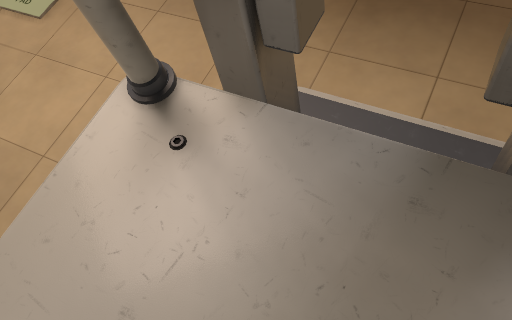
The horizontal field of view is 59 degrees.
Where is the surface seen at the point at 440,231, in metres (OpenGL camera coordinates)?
(0.139, -0.054, -0.339)

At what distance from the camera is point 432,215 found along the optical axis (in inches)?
13.64

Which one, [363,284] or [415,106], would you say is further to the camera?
[415,106]

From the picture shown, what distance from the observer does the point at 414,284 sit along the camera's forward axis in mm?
323

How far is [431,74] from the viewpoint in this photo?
1.18 metres

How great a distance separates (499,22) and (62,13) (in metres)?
1.38

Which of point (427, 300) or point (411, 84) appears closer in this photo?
point (427, 300)

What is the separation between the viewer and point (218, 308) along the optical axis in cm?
33.6

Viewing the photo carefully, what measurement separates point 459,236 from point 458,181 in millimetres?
47

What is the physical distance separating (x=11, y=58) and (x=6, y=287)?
133.7 cm

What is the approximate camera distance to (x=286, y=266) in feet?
1.13

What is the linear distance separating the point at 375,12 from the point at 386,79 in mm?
258

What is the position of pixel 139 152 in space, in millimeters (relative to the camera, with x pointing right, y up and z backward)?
(-109, 7, -423)

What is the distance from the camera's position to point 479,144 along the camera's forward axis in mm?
810

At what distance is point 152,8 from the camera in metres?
1.50

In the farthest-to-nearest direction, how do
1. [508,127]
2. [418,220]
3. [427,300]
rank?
[508,127], [418,220], [427,300]

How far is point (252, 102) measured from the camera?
0.43 m

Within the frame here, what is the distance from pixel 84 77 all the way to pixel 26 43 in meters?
0.31

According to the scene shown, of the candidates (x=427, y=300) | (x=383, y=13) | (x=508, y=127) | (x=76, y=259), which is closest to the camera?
(x=427, y=300)

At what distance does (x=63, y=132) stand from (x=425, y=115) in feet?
3.22

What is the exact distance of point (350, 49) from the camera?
4.163 feet

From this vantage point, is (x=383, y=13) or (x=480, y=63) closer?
(x=480, y=63)

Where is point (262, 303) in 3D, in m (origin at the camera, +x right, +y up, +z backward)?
(0.005, -0.106, -0.333)
